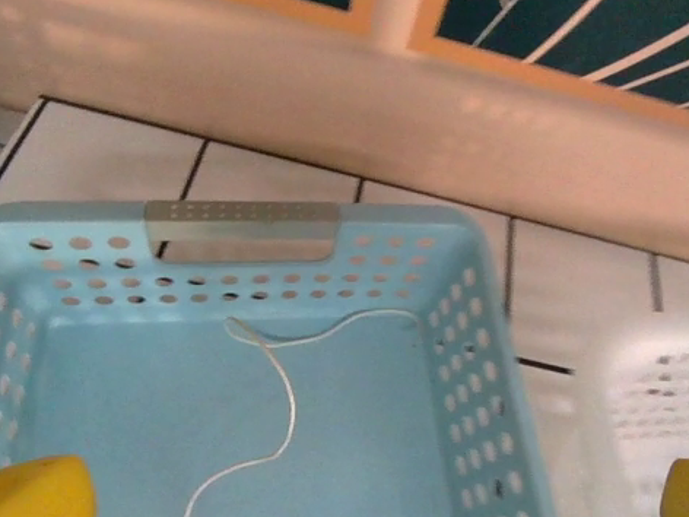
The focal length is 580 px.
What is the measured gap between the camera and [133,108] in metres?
0.353

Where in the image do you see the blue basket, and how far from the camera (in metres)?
(495, 419), 0.234 metres

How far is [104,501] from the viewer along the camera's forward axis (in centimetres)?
25.0

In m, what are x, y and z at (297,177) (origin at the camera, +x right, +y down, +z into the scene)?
(-0.029, -0.050, 0.359)

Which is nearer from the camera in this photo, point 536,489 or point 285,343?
point 536,489

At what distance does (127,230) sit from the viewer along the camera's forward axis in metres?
0.235

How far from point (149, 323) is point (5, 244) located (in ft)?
0.265

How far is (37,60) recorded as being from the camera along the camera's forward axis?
0.337 metres

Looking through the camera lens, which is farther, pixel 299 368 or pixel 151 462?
pixel 299 368

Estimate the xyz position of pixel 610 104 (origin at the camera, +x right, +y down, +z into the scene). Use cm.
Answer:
(13.3, -7.7, 28.5)

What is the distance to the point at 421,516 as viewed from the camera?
26.6 centimetres

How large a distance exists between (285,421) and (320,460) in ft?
0.083

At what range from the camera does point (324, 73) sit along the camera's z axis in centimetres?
30.4

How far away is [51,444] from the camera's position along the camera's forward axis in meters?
0.258

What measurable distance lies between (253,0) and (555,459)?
0.895 feet

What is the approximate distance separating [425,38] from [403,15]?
0.051 ft

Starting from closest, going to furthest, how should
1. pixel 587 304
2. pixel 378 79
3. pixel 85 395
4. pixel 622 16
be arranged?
1. pixel 622 16
2. pixel 85 395
3. pixel 378 79
4. pixel 587 304

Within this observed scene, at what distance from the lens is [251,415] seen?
0.278 metres
